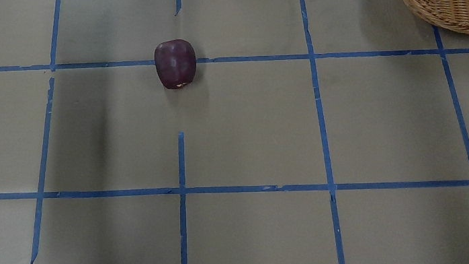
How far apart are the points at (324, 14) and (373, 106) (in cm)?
19.8
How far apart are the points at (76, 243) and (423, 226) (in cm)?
55.4
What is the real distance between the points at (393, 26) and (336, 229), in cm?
39.8
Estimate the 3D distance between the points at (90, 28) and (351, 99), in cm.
50.7
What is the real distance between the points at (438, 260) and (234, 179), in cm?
33.0
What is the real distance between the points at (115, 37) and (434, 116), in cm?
59.2
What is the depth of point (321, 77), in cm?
86.0
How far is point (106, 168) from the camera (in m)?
0.81
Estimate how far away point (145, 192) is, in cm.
78.6
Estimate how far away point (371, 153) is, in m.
0.80
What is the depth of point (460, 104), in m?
0.83
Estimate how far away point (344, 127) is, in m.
0.82
